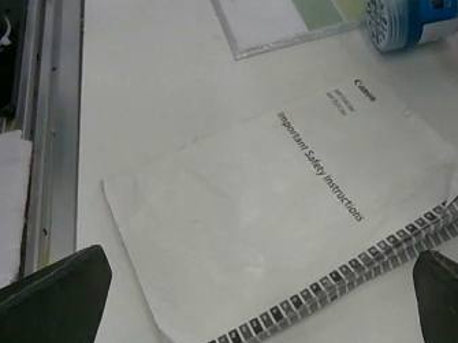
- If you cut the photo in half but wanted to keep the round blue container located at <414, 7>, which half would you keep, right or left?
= right
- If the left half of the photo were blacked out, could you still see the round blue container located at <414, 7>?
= yes
